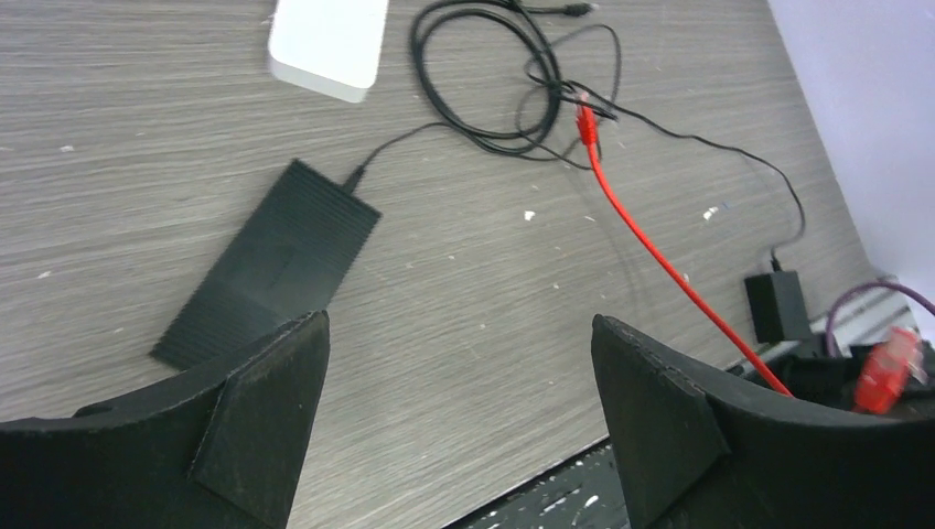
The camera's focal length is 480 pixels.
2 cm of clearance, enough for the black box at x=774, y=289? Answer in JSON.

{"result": false}

